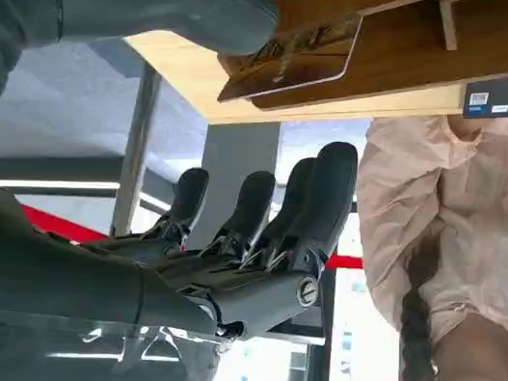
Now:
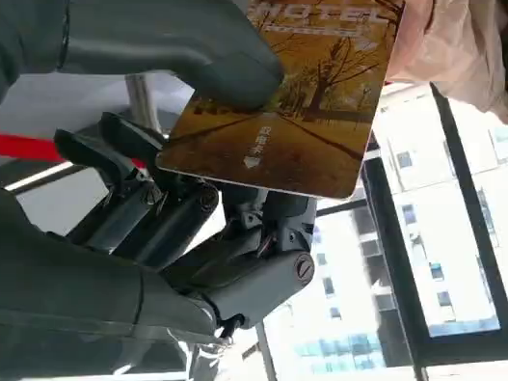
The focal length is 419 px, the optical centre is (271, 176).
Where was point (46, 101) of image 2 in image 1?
[45, 124]
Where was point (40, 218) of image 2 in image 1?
out of view
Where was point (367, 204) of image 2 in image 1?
hidden
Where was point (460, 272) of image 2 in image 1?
out of view
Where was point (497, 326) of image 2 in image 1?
out of view
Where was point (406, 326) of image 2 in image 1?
out of view
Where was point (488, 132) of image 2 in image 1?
hidden
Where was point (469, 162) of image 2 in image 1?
hidden
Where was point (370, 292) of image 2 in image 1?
out of view
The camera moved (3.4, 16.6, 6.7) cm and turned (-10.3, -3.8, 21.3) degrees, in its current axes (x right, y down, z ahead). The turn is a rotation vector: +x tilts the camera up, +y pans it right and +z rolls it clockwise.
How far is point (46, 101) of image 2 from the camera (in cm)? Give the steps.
Match in image 1: (45, 124)
Lens distortion: small
Without the rotation = (45, 124) rotated by (10.3, 3.8, -21.3) degrees = (58, 131)
Shift in y = 131 - 101 = 30 px
Pixels from centre = 131 - 176 = -45 px
Depth = (focal length · move down - pixels from centre · move ahead) / shift = (419 · 16.6 - (-45) · 6.7) / 30 = (6955.4 - (-301.5)) / 30 = 7256.9 / 30 = 241.9 cm
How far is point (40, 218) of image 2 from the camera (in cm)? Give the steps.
Match in image 1: out of view, so can't triangulate
Depth by eye ≈ 293.7 cm
